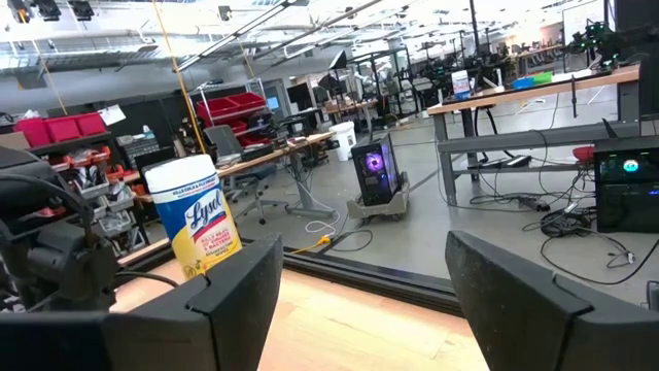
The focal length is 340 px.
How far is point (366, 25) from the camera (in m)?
4.796
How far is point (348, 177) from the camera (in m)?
4.027
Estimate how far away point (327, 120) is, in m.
4.691
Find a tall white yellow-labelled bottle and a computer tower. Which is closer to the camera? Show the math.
Tall white yellow-labelled bottle: at (183, 183), depth ≈ 50.3 cm
Computer tower: at (374, 158), depth ≈ 250.7 cm
Depths: 50.3 < 250.7
Closer to the camera: tall white yellow-labelled bottle
